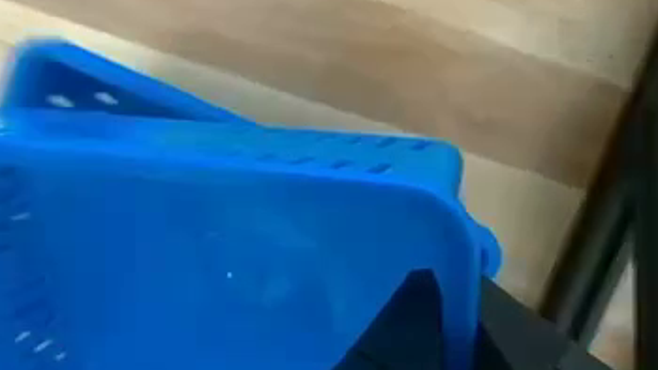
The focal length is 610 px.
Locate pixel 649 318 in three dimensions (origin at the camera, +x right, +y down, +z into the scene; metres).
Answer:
(0.096, 0.040, 0.173)

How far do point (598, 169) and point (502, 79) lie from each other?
2.16 inches

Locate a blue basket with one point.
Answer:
(151,275)

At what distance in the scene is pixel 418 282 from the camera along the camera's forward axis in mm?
97

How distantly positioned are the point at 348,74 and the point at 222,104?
2.01 inches

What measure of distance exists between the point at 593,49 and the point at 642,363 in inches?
4.77

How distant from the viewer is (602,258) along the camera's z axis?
0.757 ft

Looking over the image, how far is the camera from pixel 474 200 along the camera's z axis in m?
0.248

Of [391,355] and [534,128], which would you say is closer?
[391,355]

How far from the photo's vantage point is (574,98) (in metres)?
0.235

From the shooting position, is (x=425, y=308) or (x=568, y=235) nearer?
(x=425, y=308)

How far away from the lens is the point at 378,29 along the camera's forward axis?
0.233 metres

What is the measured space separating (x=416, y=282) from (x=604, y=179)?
169mm

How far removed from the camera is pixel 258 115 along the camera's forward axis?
24.5 centimetres

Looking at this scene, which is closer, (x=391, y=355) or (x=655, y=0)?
(x=391, y=355)

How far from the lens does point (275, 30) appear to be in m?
0.236

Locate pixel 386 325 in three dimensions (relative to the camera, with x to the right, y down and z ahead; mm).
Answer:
(8, 19, 80)

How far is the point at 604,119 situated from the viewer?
23.6 cm
